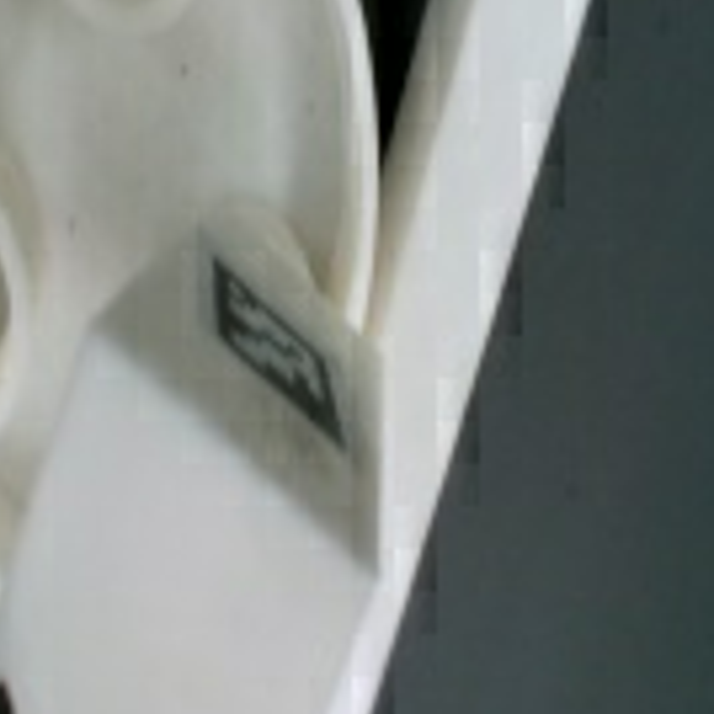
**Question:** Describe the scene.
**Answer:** A blurry close-up shows pale, whitish parts, including a rounded piece with a raised rim and a block-like piece with a dark-framed marking on one face. A long white edge runs diagonally beside them. The area on the right is plain dark grey.

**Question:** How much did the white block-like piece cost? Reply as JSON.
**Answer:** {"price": null, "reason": "The photo can't show the price."}

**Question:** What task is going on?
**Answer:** It isn't clear from this close-up what task is being done.

**Question:** What depth does the camera see the surface at <567, 98> at, in m? No need to be exact.
**Answer:** 0.20m.

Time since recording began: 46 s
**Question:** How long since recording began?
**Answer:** It has been 46 seconds since recording began.

